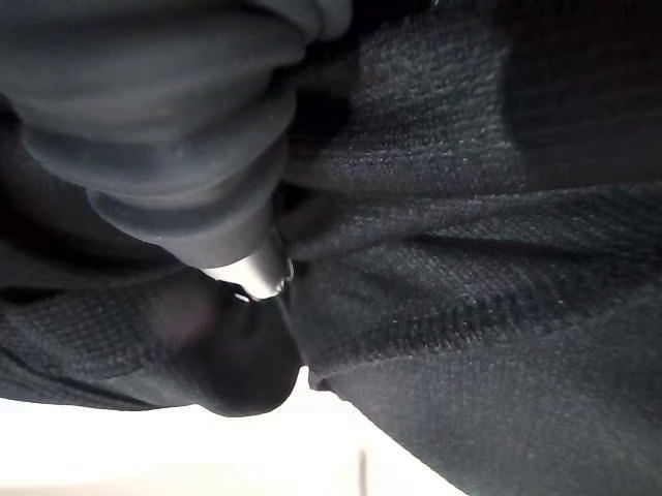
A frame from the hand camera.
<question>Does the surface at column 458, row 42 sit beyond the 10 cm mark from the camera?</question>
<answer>No</answer>
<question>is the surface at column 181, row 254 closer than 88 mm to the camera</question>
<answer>Yes</answer>
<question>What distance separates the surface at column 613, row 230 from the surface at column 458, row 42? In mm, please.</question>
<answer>Estimated: 46 mm.</answer>
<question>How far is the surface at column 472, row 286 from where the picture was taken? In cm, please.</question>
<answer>It's about 6.7 cm away.</answer>
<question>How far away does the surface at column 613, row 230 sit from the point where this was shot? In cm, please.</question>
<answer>Estimated at 6.3 cm.</answer>
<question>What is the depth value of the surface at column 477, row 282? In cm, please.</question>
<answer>Close to 6.6 cm.</answer>
